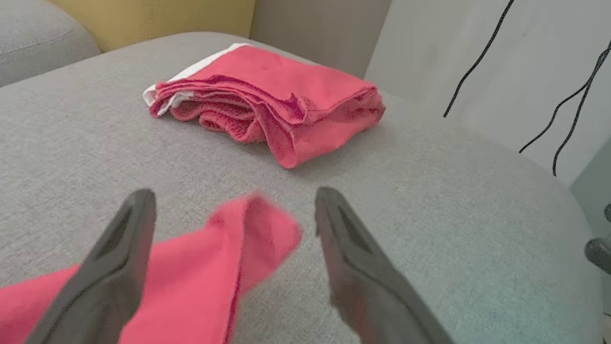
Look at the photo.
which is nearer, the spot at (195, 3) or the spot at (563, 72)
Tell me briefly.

the spot at (195, 3)

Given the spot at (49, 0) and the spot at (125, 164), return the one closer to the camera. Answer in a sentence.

I'd say the spot at (125, 164).

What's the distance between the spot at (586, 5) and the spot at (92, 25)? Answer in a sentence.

I get 88.7 cm.

